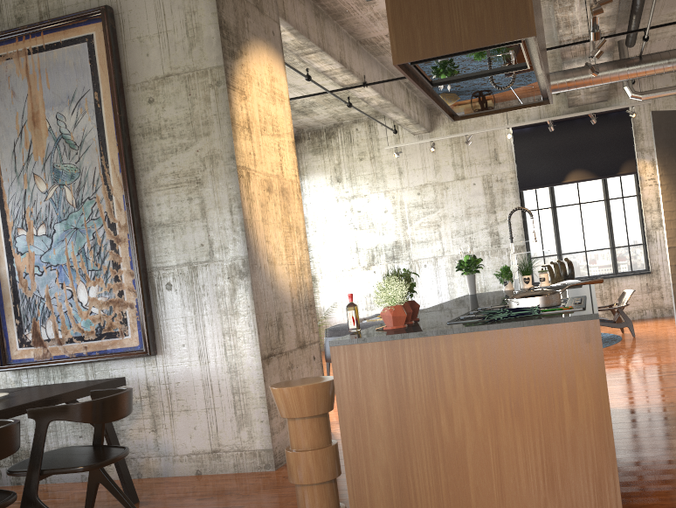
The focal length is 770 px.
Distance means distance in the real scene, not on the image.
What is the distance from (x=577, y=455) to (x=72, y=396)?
376 cm

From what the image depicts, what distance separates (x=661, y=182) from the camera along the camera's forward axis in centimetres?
920

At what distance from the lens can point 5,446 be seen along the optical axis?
423cm

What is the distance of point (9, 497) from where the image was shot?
14.2 feet

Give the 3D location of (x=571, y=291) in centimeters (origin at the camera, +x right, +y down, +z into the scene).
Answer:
(171, 27, 560)

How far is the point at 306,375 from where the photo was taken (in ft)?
25.0

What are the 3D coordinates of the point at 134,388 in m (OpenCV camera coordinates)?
(-1.84, 1.22, 7.05)

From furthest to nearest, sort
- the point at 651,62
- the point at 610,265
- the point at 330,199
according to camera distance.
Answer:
1. the point at 330,199
2. the point at 610,265
3. the point at 651,62

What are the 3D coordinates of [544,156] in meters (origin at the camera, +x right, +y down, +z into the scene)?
(4.48, -2.10, 16.71)

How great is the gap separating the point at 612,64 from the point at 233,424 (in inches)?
350

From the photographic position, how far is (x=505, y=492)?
11.2ft

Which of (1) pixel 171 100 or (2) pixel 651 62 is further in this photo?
(2) pixel 651 62

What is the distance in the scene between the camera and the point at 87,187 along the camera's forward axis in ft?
23.3

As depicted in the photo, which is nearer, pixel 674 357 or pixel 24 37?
pixel 24 37

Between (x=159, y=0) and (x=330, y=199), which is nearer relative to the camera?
(x=159, y=0)

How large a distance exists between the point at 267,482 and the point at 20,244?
326 centimetres

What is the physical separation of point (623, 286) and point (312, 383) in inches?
521

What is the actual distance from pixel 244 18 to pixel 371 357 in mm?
4688

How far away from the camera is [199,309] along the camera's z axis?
6.84m

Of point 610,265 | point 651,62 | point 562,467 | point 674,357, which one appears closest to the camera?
point 562,467

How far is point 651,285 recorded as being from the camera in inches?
631

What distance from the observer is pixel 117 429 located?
7.10m

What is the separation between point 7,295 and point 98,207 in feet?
4.22
